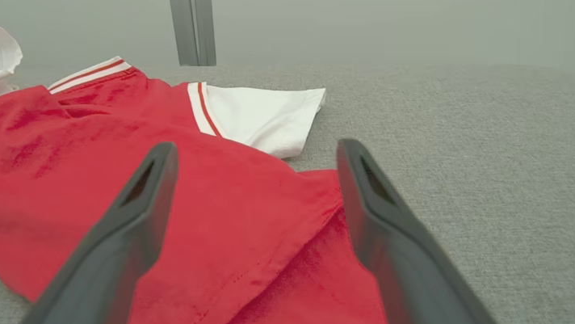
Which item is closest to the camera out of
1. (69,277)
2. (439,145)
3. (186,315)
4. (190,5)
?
(69,277)

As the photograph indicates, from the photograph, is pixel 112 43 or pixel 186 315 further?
pixel 112 43

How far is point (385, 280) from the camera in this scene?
82 mm

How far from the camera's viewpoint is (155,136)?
0.27 meters

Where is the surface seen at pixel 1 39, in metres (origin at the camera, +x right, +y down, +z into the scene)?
(-0.243, -0.102, 0.303)

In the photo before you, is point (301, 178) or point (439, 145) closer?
point (301, 178)

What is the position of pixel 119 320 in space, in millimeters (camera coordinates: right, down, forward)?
(-30, 29, 72)

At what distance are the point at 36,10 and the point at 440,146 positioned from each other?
749 mm

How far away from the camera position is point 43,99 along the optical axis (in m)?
0.29

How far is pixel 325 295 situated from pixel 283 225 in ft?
0.14

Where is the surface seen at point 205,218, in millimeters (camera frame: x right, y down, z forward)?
(-47, 32, 228)

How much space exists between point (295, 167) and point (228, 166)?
0.197 ft

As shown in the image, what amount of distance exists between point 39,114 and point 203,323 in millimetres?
213

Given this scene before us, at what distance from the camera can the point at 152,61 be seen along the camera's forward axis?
749mm

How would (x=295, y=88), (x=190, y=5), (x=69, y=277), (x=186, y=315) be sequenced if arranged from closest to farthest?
(x=69, y=277) < (x=186, y=315) < (x=295, y=88) < (x=190, y=5)

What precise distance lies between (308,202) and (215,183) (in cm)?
5.8

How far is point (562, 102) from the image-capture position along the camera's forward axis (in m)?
0.41

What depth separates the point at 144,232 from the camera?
8.2 cm

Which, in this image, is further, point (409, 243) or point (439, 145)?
point (439, 145)

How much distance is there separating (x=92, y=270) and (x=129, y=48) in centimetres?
76.0

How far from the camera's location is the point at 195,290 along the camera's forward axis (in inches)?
7.52

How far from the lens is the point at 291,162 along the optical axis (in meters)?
0.30

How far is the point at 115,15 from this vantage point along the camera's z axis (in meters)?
0.70
